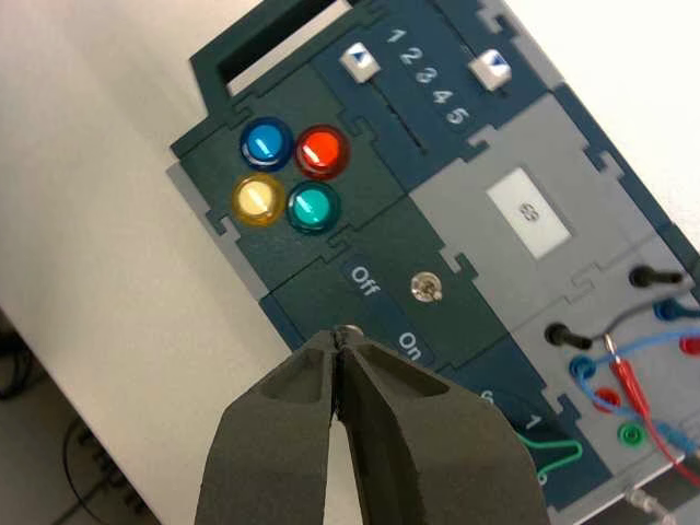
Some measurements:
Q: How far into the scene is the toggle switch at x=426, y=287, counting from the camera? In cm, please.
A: approx. 27.8 centimetres
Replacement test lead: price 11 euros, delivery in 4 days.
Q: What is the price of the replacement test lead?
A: 11 euros
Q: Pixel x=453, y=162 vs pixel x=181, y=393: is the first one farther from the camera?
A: no
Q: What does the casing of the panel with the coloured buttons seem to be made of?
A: It seems to be made of hard plastic.
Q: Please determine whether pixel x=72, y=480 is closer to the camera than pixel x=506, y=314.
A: no
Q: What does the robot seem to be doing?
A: Operating a switch on the panel
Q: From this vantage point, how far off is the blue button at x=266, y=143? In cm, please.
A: approx. 27.1 centimetres
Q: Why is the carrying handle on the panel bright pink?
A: It isn't pink; it's dark green.
